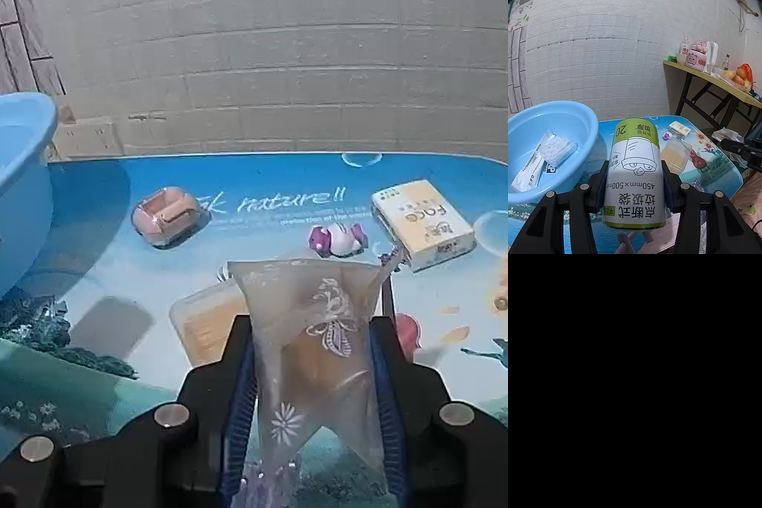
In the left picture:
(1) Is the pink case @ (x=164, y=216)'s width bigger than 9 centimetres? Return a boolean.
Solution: False
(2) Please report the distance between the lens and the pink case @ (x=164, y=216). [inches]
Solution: The camera is 12.1 inches from the pink case @ (x=164, y=216).
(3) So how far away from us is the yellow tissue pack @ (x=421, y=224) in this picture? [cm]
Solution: The yellow tissue pack @ (x=421, y=224) sits about 28.9 centimetres away.
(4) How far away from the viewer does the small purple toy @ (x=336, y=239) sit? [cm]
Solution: 29.3 centimetres from the camera.
